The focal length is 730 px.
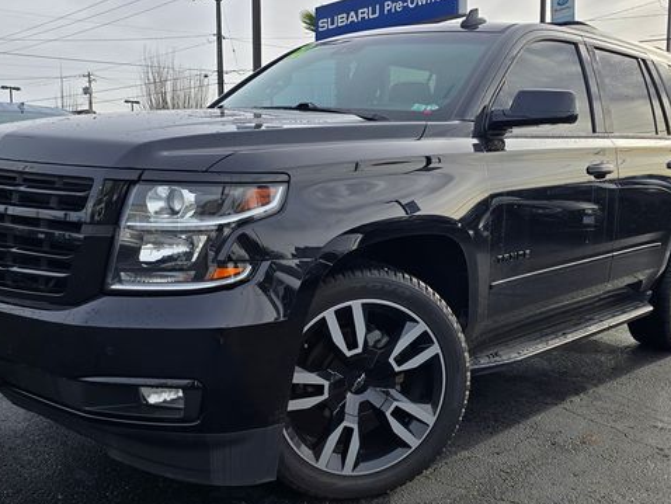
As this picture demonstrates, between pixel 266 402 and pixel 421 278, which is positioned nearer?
pixel 266 402

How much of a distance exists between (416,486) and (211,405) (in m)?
1.06

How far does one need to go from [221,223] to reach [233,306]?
0.84 feet

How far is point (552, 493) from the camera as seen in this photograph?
2823 mm

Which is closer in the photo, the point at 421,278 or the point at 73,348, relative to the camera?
the point at 73,348

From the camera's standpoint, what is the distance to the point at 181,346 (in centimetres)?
212

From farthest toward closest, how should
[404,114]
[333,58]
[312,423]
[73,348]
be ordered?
[333,58] > [404,114] > [312,423] > [73,348]

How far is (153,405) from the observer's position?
2.20 meters

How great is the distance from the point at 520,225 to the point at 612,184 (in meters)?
0.96

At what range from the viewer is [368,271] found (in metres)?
2.62

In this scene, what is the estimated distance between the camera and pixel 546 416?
3.65 meters

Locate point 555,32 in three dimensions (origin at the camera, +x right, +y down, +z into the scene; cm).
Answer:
(115, -115, 378)

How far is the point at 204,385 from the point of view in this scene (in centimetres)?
217

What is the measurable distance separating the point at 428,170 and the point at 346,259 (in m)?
0.49

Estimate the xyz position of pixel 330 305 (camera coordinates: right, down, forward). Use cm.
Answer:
(-2, 18, 248)

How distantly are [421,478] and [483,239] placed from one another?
1.00 m

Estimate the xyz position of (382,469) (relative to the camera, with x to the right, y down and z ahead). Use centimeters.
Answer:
(18, 81, 271)

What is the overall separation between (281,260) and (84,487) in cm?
127

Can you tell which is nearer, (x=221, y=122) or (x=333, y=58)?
(x=221, y=122)

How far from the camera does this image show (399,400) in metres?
2.73

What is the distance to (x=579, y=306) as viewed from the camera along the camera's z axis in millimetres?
3887

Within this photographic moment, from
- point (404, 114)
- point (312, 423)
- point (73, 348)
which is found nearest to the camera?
point (73, 348)

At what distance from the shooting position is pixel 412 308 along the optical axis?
2693 mm
